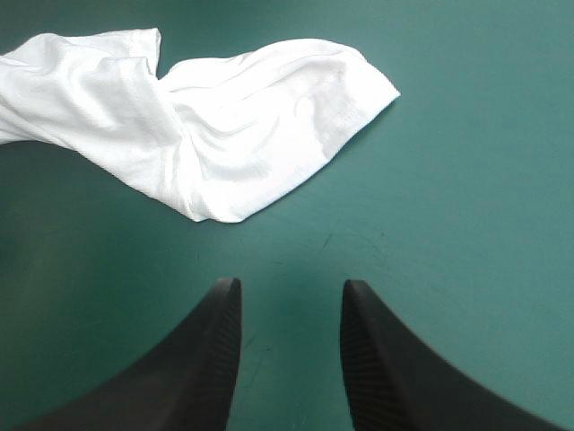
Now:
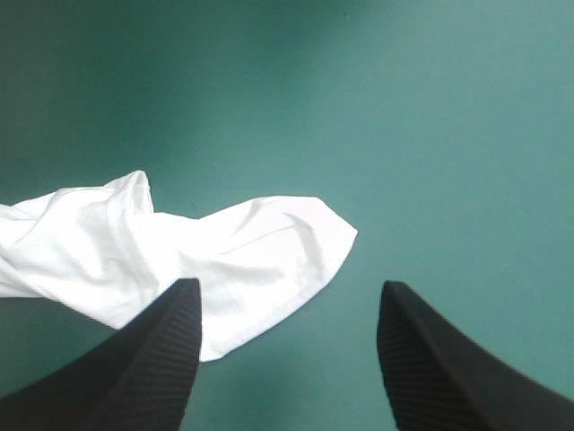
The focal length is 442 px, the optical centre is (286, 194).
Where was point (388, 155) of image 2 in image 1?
[547, 132]
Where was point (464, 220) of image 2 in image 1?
out of view
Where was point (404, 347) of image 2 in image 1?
on the gripper
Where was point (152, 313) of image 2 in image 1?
on the gripper
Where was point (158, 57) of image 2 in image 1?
out of view
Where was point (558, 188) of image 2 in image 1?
out of view
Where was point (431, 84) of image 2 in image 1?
out of view
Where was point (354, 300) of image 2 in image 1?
[476, 308]
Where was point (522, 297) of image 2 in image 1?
out of view
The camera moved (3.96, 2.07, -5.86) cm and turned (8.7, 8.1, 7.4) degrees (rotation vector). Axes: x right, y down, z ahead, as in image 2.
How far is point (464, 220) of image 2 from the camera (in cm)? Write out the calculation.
Same point in image 1: out of view, so can't triangulate
Estimated depth ≈ 37.9 cm
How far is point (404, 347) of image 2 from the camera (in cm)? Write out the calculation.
Same point in image 1: it moves with the camera, so can't triangulate
Estimated depth ≈ 10.0 cm
